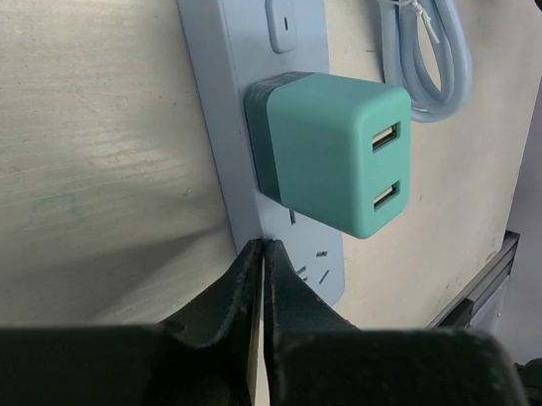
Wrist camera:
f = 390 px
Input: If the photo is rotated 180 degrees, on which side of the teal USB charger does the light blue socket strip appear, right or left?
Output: Right
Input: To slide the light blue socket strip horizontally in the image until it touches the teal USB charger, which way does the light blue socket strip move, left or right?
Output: Right
